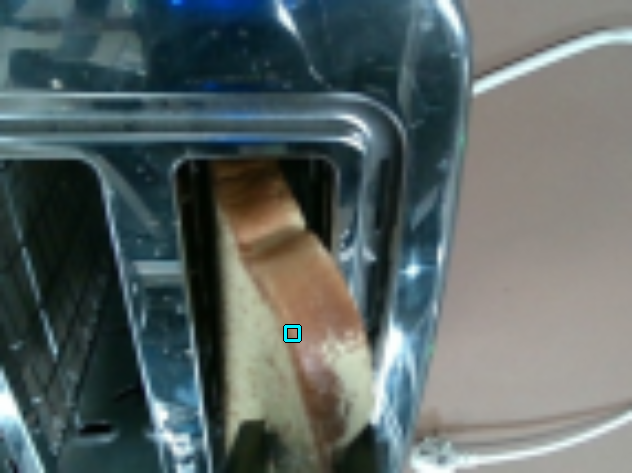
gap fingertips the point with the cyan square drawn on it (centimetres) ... 5.4
